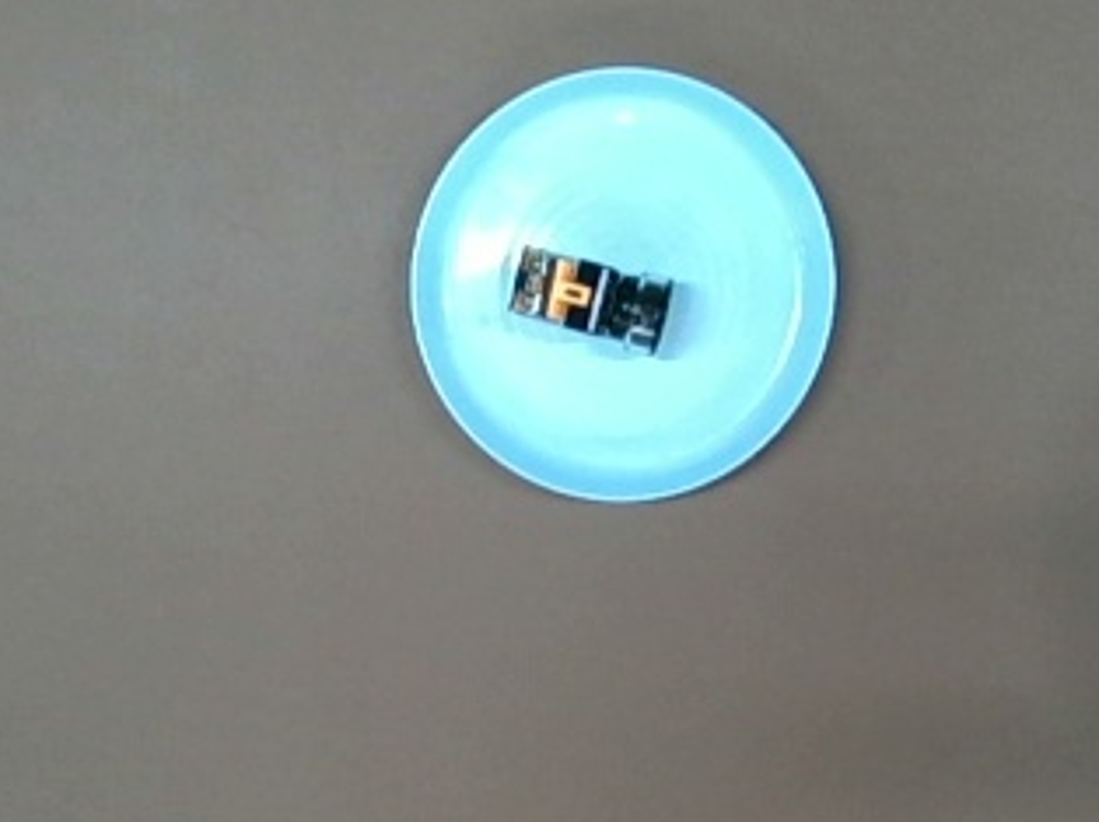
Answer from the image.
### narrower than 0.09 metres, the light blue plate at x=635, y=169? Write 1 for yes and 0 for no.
0

